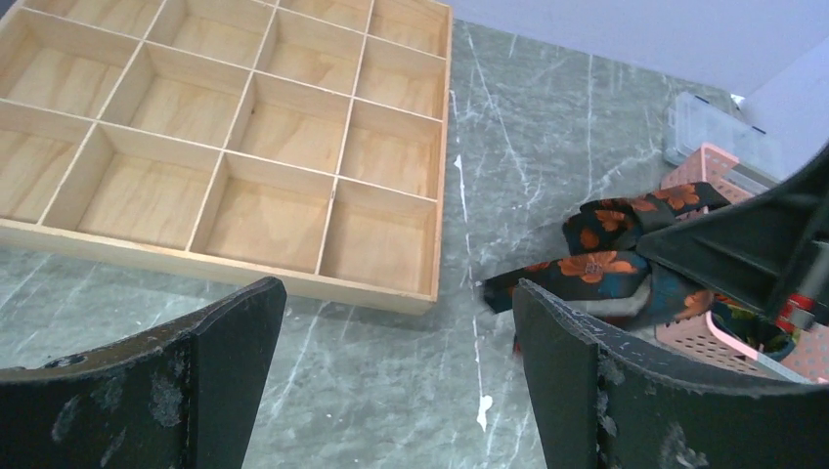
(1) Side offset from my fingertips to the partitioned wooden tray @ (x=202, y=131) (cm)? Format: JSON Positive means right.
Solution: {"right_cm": -22}
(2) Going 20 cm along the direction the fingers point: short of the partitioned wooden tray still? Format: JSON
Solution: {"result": true}
